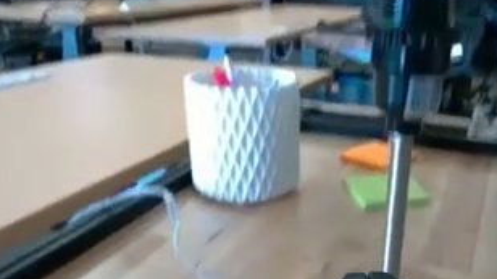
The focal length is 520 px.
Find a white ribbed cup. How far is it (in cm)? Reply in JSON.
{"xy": [241, 115], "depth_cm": 50.6}
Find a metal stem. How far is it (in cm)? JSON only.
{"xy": [402, 142], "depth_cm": 26.2}
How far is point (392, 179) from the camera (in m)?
0.27
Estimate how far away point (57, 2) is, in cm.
277.2
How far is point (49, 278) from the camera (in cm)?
40.8
